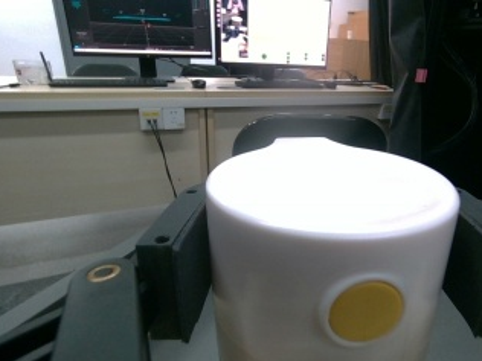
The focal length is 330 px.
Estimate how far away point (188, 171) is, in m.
1.489
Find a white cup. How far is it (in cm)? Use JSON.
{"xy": [331, 214], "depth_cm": 6.7}
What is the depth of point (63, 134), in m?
1.233
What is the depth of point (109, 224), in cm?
169.6
